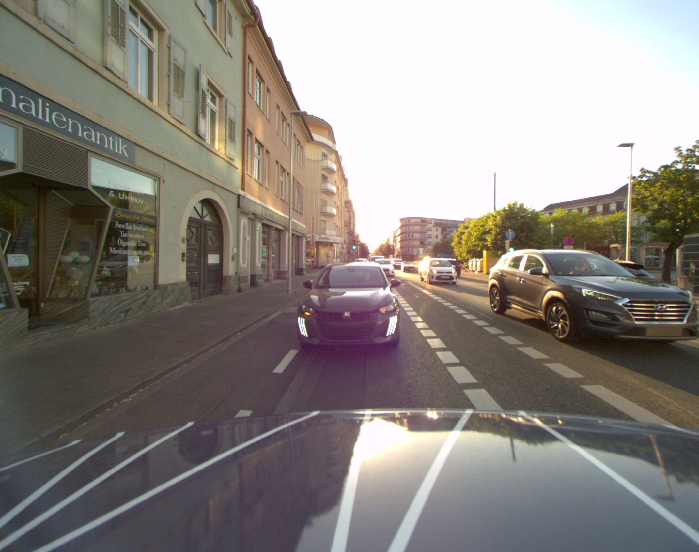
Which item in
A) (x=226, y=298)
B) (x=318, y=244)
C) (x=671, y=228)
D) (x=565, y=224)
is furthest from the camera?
(x=565, y=224)

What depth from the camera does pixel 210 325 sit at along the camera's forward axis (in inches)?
275

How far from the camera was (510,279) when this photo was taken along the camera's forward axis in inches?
270

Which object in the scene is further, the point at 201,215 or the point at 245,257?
the point at 245,257

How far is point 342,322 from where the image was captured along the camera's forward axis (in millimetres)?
4430

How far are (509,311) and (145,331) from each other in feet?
26.1

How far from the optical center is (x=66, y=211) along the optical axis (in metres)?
6.08

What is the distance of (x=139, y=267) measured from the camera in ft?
24.4

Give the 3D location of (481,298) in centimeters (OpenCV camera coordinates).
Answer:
(523, 87, 1139)

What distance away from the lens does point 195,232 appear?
31.4ft

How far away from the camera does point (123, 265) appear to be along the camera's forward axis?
788cm

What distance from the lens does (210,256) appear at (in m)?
10.5

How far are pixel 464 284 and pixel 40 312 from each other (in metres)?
17.3

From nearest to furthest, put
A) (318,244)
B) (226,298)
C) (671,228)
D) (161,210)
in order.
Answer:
(161,210) < (226,298) < (671,228) < (318,244)

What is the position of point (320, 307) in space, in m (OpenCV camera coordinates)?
(-0.45, 0.51, 4.86)

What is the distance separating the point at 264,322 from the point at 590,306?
21.6 ft

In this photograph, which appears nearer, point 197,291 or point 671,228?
point 197,291

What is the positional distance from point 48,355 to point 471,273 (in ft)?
106

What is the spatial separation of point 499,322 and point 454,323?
44.5 inches

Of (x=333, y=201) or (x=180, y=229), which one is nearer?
(x=180, y=229)

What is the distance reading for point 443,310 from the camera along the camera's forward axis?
29.4 feet

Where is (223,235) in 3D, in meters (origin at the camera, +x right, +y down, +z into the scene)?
(-4.56, -1.51, 11.14)

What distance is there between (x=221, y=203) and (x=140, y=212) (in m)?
3.29
